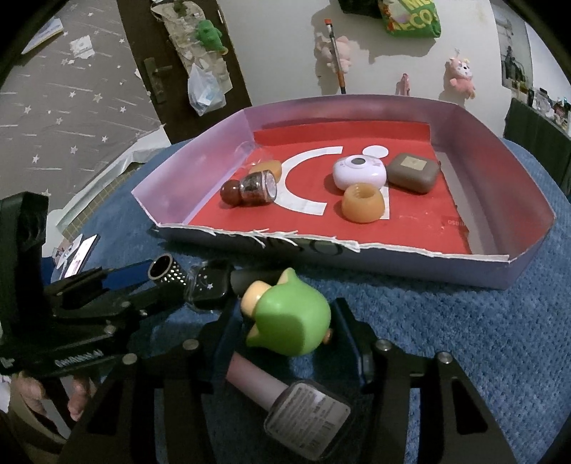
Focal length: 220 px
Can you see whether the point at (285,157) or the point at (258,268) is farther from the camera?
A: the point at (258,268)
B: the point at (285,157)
B
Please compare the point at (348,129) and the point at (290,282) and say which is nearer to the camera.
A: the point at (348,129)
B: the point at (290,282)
B
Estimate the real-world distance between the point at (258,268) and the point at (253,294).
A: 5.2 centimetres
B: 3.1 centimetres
B
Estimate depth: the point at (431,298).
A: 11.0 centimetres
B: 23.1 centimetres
A
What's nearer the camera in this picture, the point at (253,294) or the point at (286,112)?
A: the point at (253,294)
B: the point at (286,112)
A
